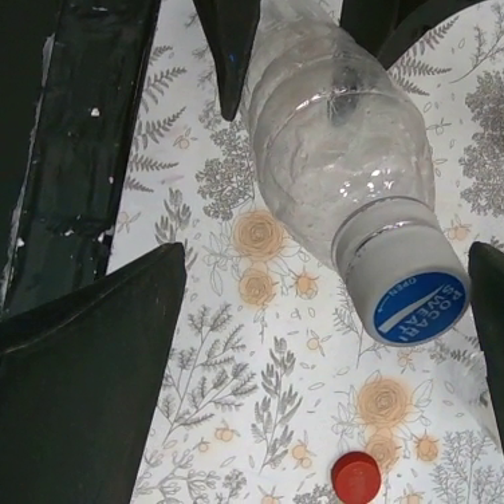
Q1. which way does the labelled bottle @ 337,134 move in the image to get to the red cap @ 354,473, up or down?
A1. down

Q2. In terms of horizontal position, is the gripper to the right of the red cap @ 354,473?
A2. No.

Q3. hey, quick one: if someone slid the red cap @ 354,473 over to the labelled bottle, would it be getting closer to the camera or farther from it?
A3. closer

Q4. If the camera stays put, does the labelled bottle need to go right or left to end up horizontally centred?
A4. left

